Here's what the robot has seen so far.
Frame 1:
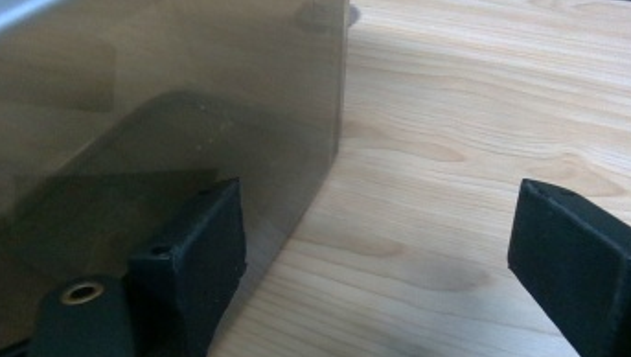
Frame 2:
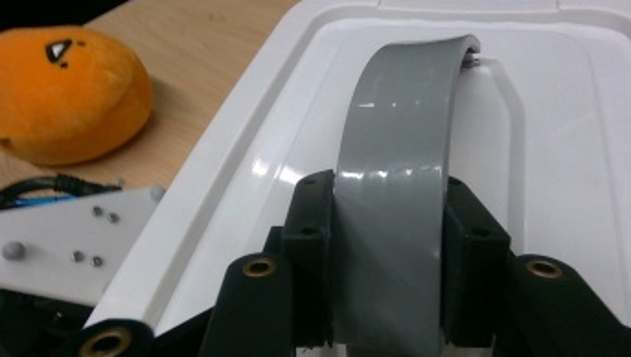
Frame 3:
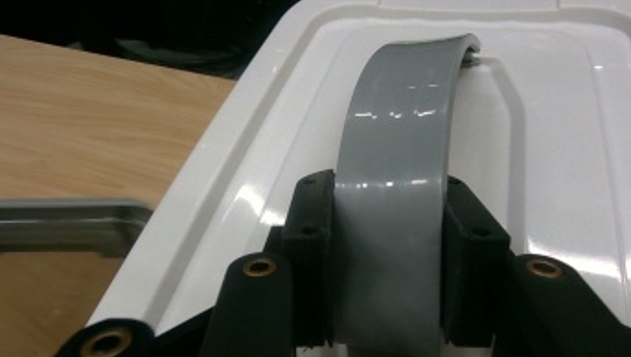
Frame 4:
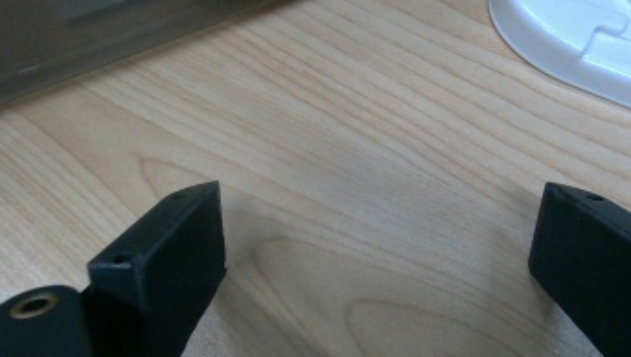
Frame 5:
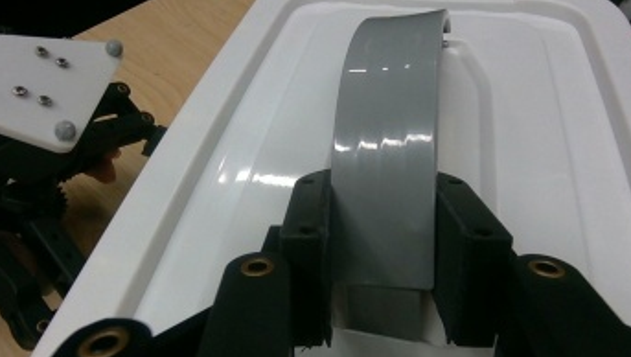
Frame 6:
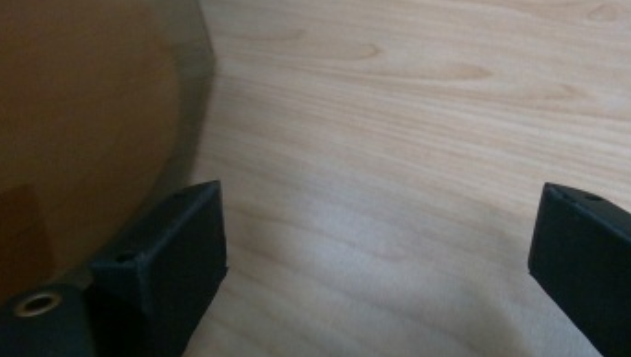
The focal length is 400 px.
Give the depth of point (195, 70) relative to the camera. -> About 19.9 centimetres.
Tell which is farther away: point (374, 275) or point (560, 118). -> Point (560, 118).
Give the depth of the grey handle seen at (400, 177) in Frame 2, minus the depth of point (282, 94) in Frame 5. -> -7.8 centimetres.
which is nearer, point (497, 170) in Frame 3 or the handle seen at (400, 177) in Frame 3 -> The handle seen at (400, 177) in Frame 3.
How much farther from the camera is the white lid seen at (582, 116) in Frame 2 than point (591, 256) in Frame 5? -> 5.7 centimetres.
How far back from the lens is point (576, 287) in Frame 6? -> About 7.8 centimetres.
